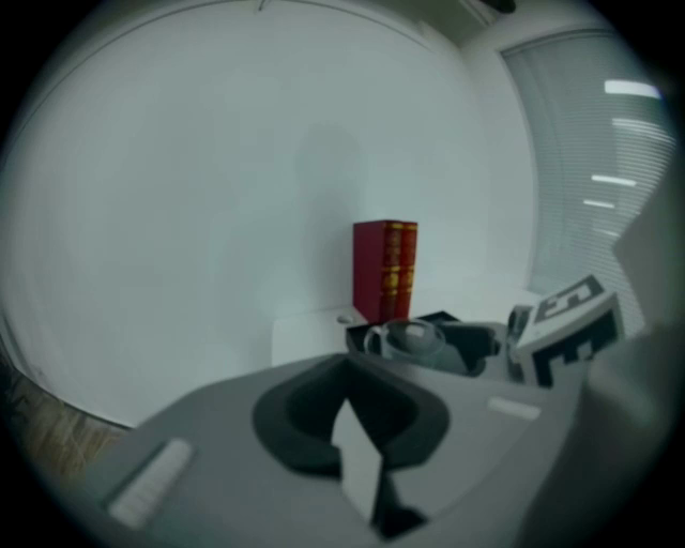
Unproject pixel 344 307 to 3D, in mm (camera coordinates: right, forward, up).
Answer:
(3, 509, -108)

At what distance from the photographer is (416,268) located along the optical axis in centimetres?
60.0

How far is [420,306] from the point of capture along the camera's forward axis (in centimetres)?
50.3

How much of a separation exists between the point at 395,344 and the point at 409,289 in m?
0.20

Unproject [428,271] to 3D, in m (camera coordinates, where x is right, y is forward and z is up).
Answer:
(0.357, 0.629, 0.011)

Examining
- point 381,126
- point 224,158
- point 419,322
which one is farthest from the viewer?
point 381,126

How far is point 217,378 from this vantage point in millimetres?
416

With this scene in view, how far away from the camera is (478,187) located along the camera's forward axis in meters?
0.64

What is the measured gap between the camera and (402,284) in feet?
1.21

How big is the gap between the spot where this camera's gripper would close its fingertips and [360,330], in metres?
0.26

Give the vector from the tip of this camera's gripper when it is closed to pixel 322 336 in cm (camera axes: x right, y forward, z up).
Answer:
(-5.7, 26.0, -9.7)

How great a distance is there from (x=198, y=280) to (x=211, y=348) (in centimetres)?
21.9

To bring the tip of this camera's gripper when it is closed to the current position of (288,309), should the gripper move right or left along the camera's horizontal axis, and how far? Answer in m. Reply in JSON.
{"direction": "left", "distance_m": 0.170}

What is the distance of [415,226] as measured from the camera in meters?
0.35

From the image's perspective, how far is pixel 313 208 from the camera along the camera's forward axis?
0.41m

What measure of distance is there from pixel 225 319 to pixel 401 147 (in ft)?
2.58

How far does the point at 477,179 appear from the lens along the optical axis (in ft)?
2.05

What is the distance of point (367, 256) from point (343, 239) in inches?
4.33

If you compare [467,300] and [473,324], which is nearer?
[473,324]

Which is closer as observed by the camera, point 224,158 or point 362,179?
point 224,158

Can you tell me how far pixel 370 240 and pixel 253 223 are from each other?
297 millimetres

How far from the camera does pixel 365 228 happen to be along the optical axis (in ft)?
1.29

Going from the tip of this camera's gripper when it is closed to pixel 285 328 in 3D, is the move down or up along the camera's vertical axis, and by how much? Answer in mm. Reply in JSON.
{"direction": "down", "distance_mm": 91}

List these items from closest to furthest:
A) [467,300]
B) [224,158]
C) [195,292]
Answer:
[224,158] → [195,292] → [467,300]

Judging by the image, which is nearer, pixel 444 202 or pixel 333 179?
pixel 333 179

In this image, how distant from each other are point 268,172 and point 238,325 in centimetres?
43.0

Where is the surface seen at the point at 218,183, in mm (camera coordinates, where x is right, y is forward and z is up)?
(-306, 308, 224)
